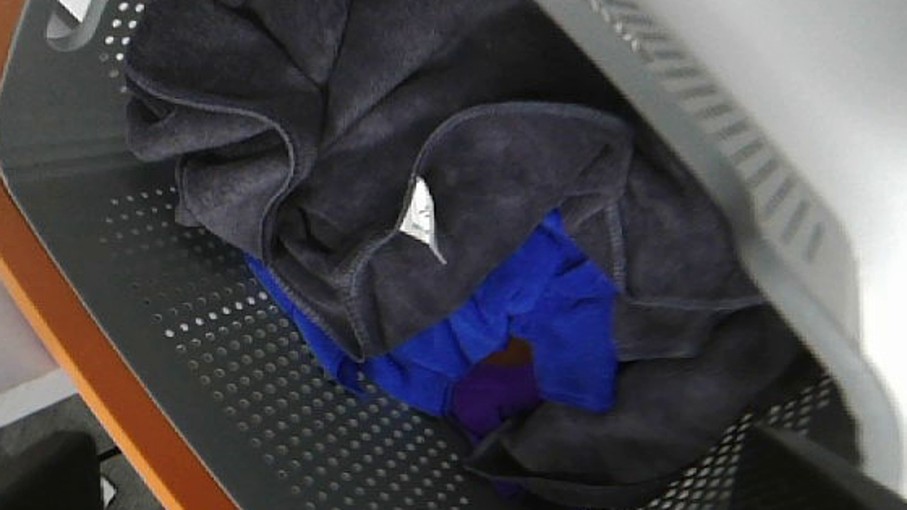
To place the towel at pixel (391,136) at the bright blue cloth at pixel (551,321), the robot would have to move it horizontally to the right in the image.
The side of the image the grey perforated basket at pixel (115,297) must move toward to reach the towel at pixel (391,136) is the right.
